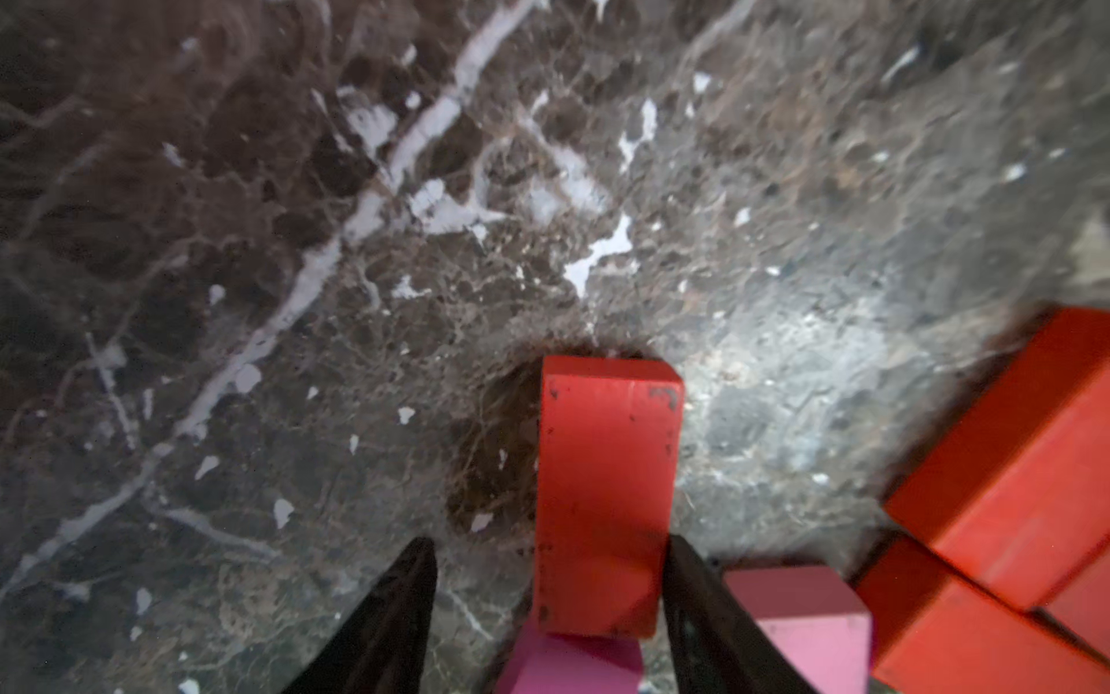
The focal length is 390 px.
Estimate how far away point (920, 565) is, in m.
0.09
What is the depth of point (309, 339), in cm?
9.7
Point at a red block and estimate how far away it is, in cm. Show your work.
Pixel: (610, 415)
Edge pixels: (537, 494), (671, 500)
Size in the image = sqrt((671 - 537)^2 + (500 - 494)^2) = 134 px
Physical size ≈ 3.0 cm
Distance from the camera = focal length * physical size / size in the image = 390 * 3.0 / 134 = 8.7 cm
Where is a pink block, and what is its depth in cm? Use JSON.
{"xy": [811, 615], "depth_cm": 9.0}
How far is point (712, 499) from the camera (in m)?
0.10
